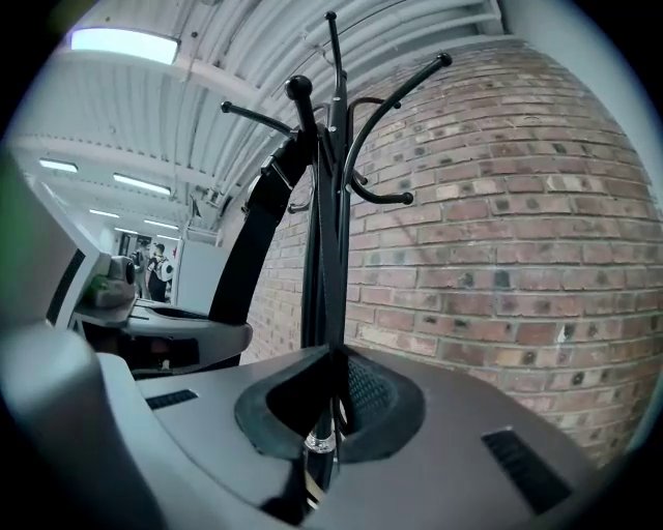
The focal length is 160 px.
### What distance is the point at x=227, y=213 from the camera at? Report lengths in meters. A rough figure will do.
Approximately 2.55 meters.

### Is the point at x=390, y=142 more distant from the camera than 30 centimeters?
Yes.

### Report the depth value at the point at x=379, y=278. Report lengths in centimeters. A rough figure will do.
Approximately 45 centimeters.

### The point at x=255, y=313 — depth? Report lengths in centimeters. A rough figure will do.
Approximately 99 centimeters.

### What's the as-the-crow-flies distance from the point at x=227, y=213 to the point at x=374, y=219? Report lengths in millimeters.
Approximately 3105 millimeters.

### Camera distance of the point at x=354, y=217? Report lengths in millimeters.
Approximately 549 millimeters.

